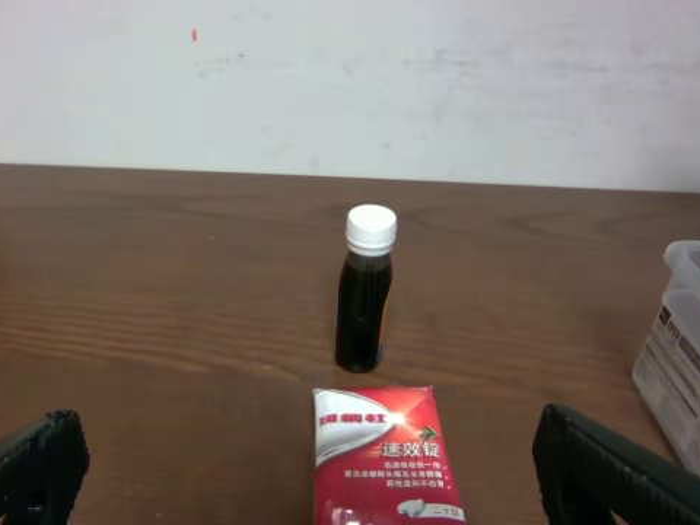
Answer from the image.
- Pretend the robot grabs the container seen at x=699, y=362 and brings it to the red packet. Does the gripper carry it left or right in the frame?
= left
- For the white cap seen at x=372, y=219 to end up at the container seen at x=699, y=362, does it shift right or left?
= right
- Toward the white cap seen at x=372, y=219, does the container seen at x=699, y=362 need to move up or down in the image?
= up
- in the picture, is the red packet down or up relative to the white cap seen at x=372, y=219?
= down
